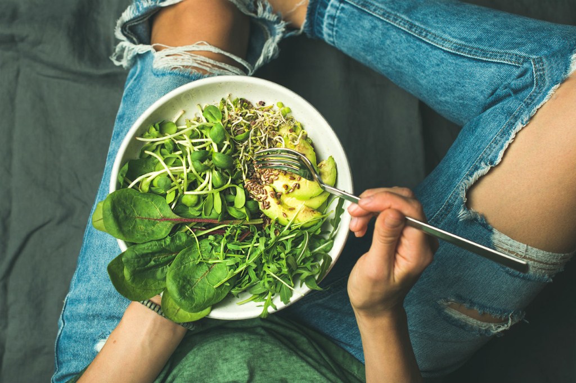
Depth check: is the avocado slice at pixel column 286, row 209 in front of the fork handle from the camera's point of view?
no

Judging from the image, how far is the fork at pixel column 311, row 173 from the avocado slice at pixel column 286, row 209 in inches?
1.3 in

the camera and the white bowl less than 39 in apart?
yes

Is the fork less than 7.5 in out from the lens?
no

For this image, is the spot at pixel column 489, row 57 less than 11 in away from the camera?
no

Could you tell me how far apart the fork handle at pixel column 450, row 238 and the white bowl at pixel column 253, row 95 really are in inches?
7.7 in

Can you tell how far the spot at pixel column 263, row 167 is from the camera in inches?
18.4 in

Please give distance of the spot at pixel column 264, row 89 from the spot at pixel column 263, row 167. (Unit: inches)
2.5 in

